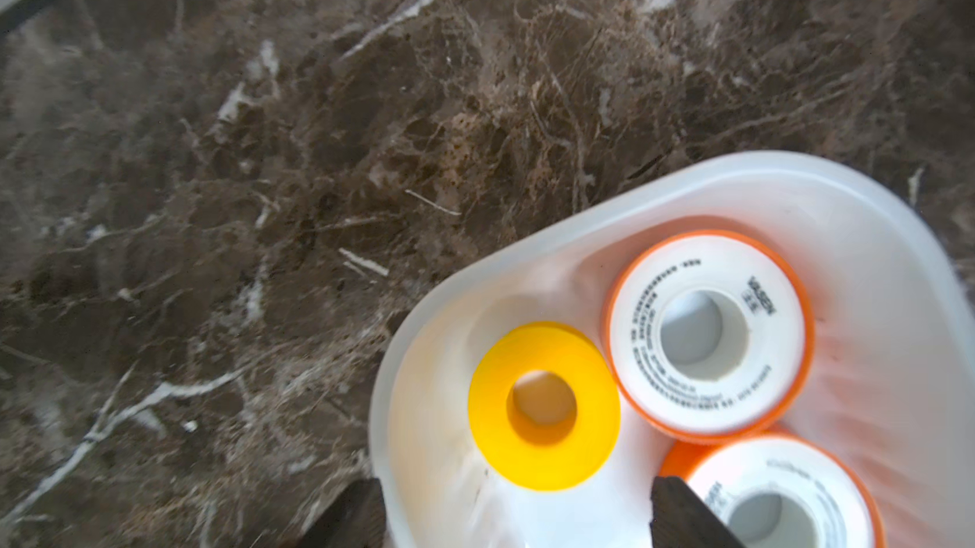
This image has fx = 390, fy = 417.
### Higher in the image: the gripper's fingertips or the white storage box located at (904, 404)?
the white storage box located at (904, 404)

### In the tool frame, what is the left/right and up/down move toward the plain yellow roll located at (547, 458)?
right: 0.013 m; down: 0.037 m

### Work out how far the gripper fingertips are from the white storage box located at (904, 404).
roughly 0.119 m

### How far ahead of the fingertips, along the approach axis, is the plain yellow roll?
roughly 0.041 m

